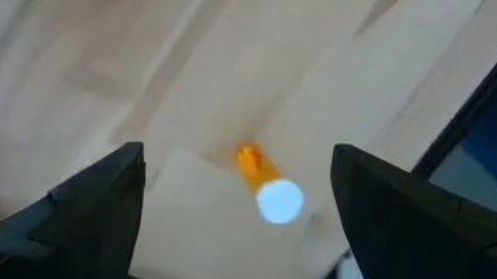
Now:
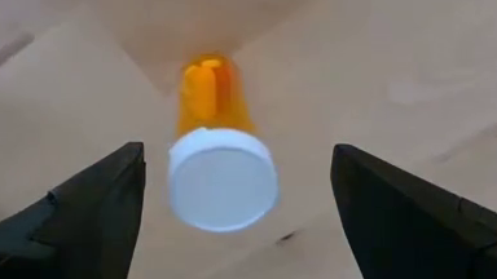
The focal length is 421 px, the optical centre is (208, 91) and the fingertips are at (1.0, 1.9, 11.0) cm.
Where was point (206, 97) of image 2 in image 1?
[251, 167]
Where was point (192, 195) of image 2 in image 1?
[271, 212]
